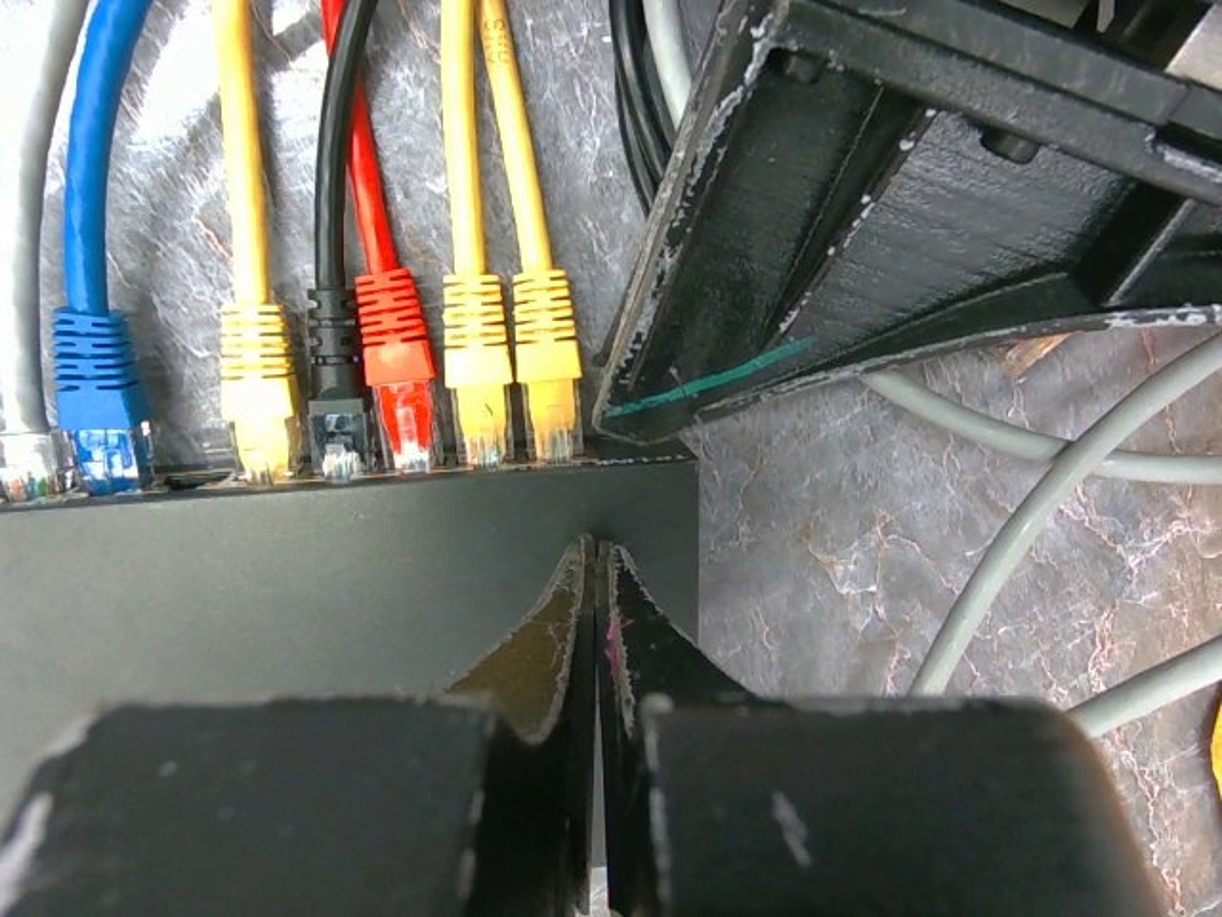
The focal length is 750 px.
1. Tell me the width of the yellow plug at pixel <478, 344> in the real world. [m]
0.013 m
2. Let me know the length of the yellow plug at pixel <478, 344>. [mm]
38 mm
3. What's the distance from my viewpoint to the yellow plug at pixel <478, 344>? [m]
0.148 m
